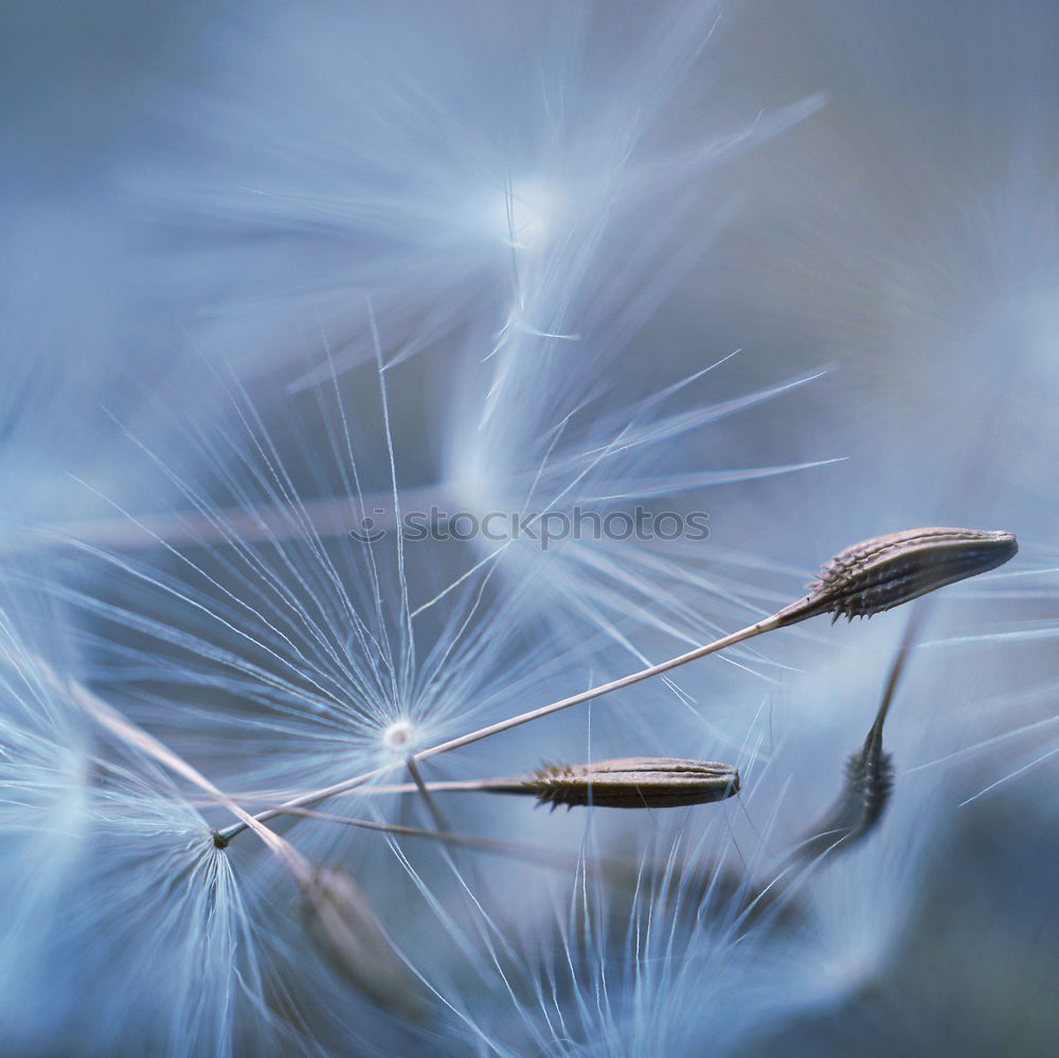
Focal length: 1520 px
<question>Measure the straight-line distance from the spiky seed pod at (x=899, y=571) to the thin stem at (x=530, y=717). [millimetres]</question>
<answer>Roughly 7 millimetres.</answer>
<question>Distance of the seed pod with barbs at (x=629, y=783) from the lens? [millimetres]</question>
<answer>About 25 millimetres.</answer>
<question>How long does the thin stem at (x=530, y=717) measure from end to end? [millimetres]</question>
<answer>That's around 11 millimetres.</answer>
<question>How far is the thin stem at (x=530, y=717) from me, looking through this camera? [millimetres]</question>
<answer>It's roughly 27 millimetres from the lens.</answer>
